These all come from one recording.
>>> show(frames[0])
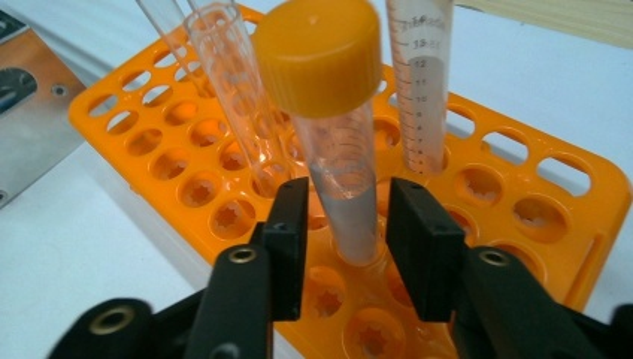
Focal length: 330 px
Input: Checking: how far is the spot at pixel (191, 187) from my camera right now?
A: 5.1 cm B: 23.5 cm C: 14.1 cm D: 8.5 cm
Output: C
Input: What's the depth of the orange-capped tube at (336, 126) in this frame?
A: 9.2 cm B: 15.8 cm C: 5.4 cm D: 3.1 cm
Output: C
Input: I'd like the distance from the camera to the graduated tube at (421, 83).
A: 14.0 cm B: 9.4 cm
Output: B
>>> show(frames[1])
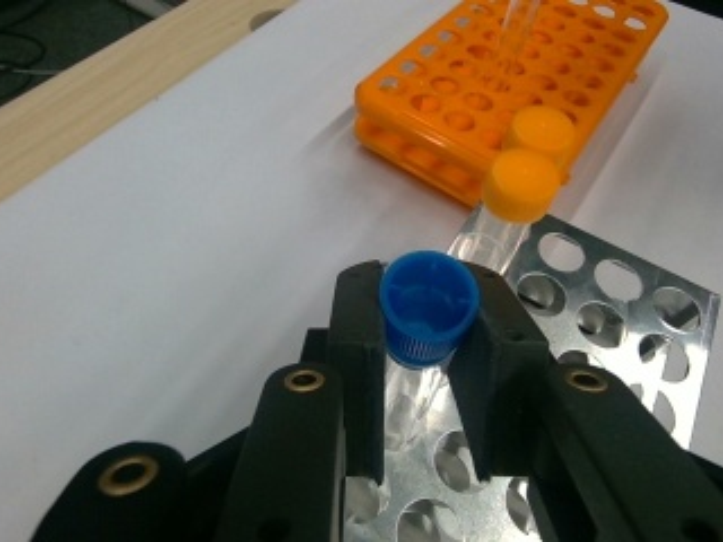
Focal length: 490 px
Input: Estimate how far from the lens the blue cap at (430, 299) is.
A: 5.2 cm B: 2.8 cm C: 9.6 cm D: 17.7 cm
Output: C
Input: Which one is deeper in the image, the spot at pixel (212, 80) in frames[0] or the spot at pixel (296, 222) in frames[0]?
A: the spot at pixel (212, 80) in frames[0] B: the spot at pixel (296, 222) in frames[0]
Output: A
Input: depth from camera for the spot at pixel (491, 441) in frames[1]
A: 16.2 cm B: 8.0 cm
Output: B
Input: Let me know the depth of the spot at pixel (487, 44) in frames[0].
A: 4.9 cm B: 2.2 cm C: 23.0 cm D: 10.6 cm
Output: C
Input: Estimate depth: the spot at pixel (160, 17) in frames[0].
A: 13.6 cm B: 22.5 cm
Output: A
